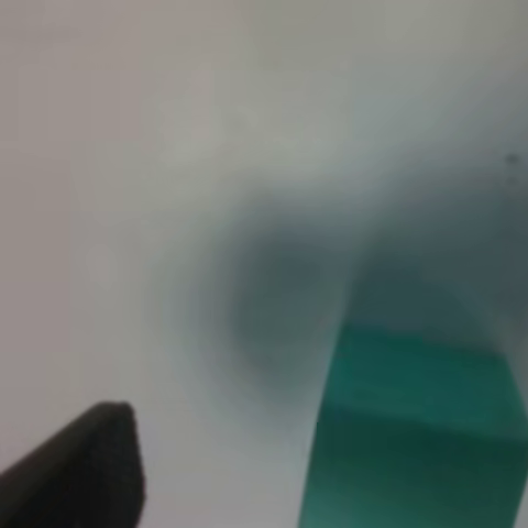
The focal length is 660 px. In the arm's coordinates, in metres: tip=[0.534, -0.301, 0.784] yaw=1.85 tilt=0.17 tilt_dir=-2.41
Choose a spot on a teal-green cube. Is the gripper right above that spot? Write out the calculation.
Teal-green cube: pixel (419, 441)
Going straight down, the gripper lands at: (375, 438)
Offset right in the picture ~ 0.008 m
Offset up in the picture ~ 0.002 m
Picture right, in the arm's axes = (cos(yaw), sin(yaw)) = (cos(1.85), sin(1.85)) = (-0.276, 0.961)
Picture up, in the arm's axes = (-sin(yaw), cos(yaw)) = (-0.961, -0.276)
Move = offset right * picture right + offset up * picture up = 0.008 * (-0.276, 0.961) + 0.002 * (-0.961, -0.276) = (-0.004, 0.007) m
Target = tip + move = (0.534, -0.301) + (-0.004, 0.007) = (0.530, -0.294) m
Distance to move = sqrt((-0.004)**2 + 0.007**2) = 0.008 m
Lined up (within 0.02 m)? 0.008 < 0.02, so yes
